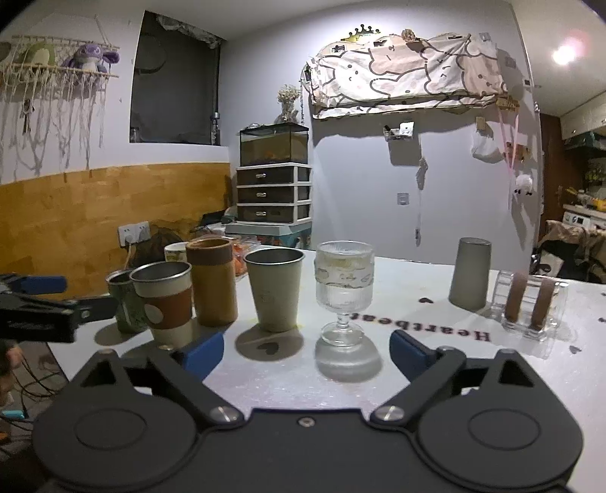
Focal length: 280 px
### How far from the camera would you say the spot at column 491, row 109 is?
Maybe 35.7 inches.

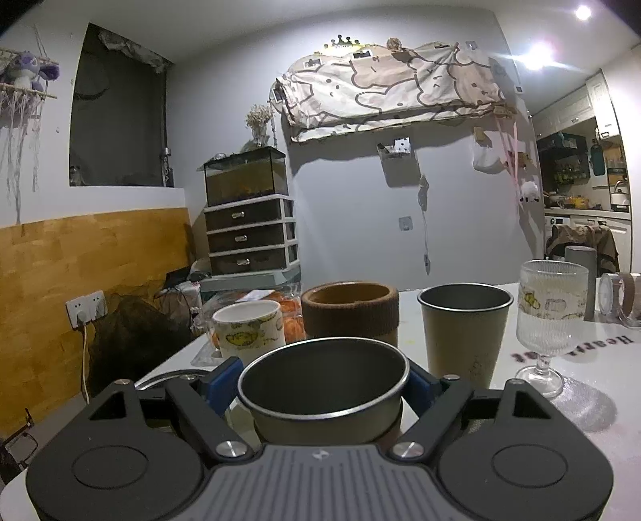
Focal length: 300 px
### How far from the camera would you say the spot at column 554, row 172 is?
Maybe 97.8 inches.

